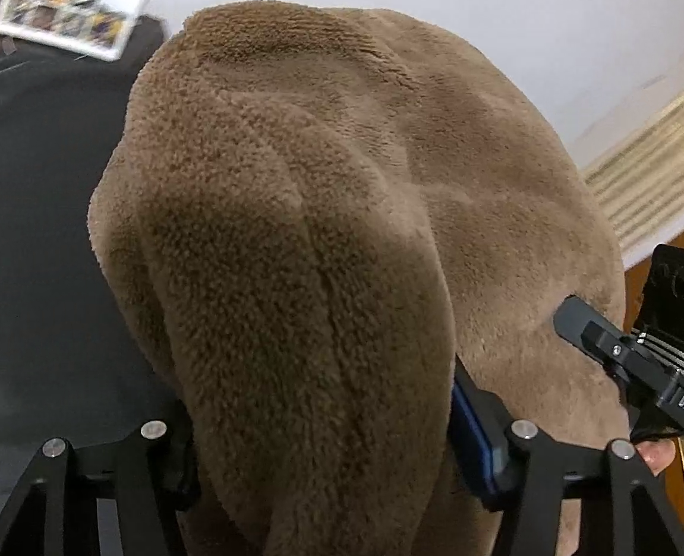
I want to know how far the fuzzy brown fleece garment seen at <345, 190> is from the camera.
I'd estimate 2.9in.
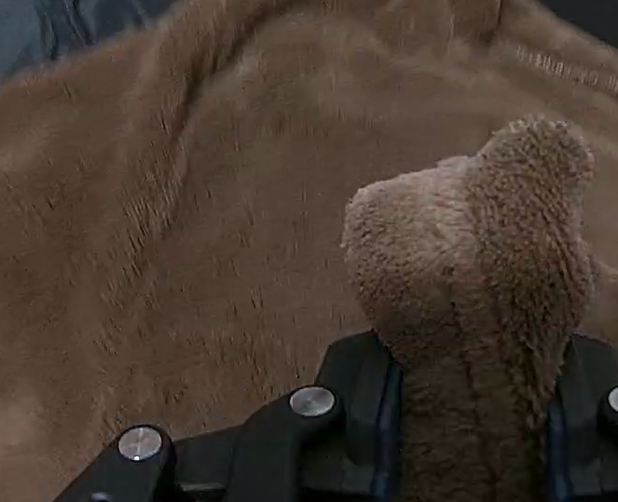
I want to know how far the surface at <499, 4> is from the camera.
I'd estimate 8.9in.
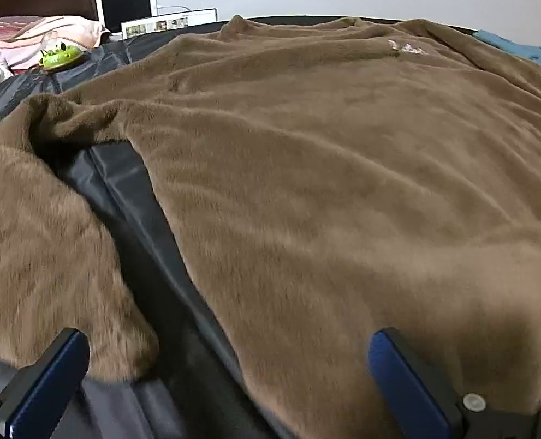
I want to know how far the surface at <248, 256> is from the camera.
I'd estimate 6.6in.
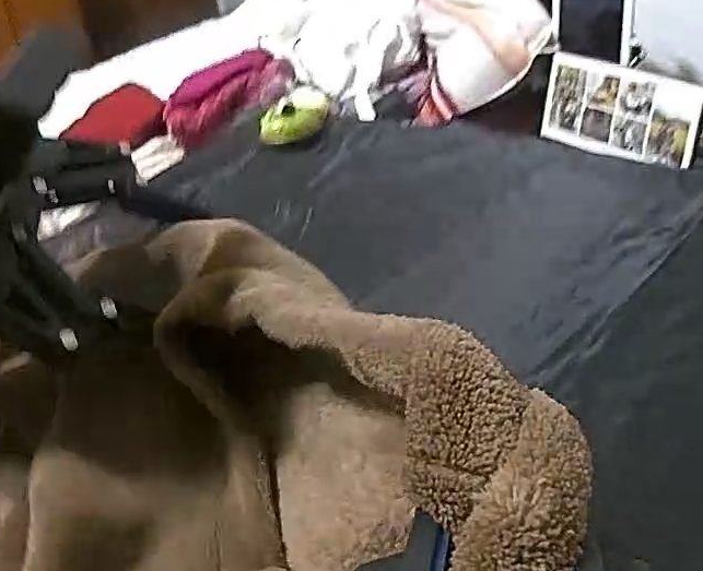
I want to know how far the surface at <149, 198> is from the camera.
I'd estimate 15.1in.
